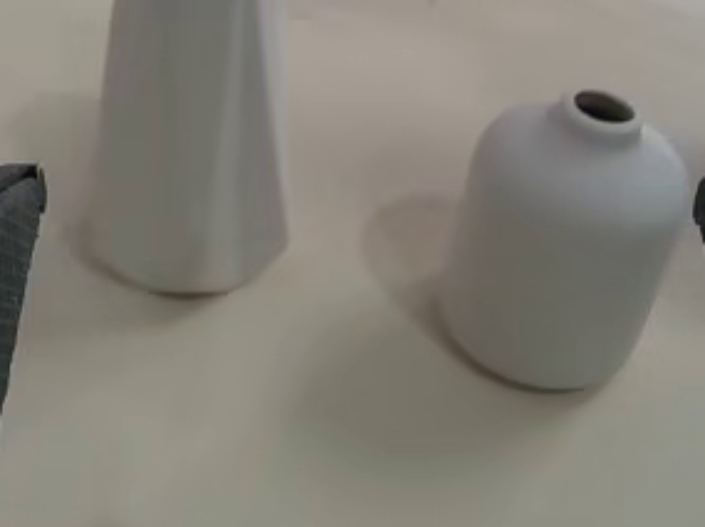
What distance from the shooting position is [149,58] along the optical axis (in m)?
0.303

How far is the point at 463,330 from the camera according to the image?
33.5 centimetres

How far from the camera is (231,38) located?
0.986 ft

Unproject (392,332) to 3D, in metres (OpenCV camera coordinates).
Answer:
(0.014, 0.024, 0.355)

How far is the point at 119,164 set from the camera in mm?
328

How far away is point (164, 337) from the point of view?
0.341m

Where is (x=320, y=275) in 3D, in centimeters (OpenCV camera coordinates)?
(-1.2, 0.4, 37.1)

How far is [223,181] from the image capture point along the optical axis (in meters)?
0.326

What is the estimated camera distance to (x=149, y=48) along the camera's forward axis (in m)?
0.301

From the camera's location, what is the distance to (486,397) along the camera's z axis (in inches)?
13.31

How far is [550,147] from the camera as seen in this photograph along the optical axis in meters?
0.301
